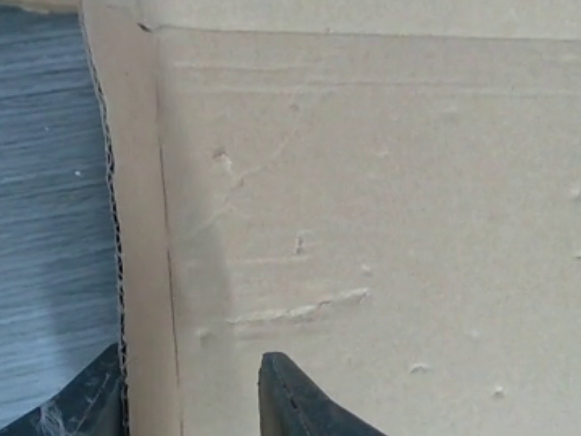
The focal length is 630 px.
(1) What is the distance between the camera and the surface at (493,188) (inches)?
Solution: 8.8 in
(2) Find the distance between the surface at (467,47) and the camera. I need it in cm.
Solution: 21.6 cm
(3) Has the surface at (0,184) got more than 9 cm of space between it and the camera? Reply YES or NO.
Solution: YES
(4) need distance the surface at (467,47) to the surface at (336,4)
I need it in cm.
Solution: 4.7 cm
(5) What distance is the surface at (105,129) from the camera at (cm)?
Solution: 17.2 cm
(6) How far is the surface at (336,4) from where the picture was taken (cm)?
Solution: 19.8 cm
